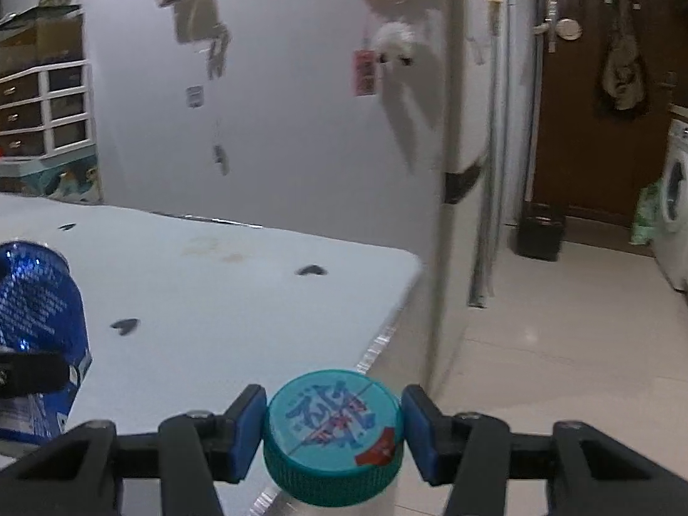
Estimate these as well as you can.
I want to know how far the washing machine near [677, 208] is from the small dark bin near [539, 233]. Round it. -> 81cm
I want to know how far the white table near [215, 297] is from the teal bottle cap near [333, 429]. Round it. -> 34cm
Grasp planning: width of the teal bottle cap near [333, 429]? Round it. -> 4cm
